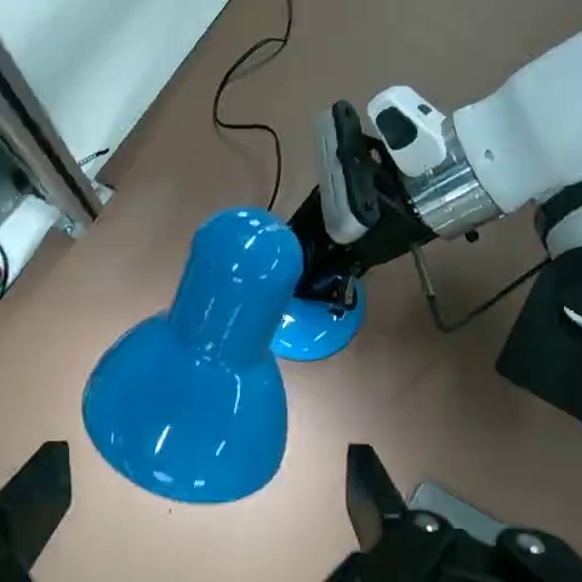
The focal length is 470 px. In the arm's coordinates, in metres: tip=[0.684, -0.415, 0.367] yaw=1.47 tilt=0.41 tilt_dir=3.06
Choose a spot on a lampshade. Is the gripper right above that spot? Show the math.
Lampshade: at (204, 388)
Spot straight below the gripper: (221, 446)
Offset right in the picture ≈ -0.008 m
Offset up in the picture ≈ 0.025 m
Picture right, in the arm's axes = (cos(yaw), sin(yaw)) = (cos(1.47), sin(1.47)) = (0.101, 0.995)
Picture up, in the arm's axes = (-sin(yaw), cos(yaw)) = (-0.995, 0.101)
Move = offset right × picture right + offset up × picture up = -0.008 × (0.101, 0.995) + 0.025 × (-0.995, 0.101) = (-0.026, -0.005) m
Goal = tip + move = (0.684, -0.415) + (-0.026, -0.005) = (0.658, -0.420) m
Length of the move = √((-0.026)² + (-0.005)²) = 0.026 m
Lined up (within 0.02 m)? 0.026 ≥ 0.02, so no
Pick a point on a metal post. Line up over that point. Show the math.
Metal post: at (5, 109)
Spot straight below the gripper: (221, 446)
Offset right in the picture ≈ -0.176 m
Offset up in the picture ≈ 0.248 m
Picture right, in the arm's axes = (cos(yaw), sin(yaw)) = (cos(1.47), sin(1.47)) = (0.101, 0.995)
Picture up, in the arm's axes = (-sin(yaw), cos(yaw)) = (-0.995, 0.101)
Move = offset right × picture right + offset up × picture up = -0.176 × (0.101, 0.995) + 0.248 × (-0.995, 0.101) = (-0.265, -0.150) m
Goal = tip + move = (0.684, -0.415) + (-0.265, -0.150) = (0.419, -0.565) m
Length of the move = √((-0.265)² + (-0.150)²) = 0.305 m
Lined up before the move (within 0.02 m)? 0.305 ≥ 0.02, so no
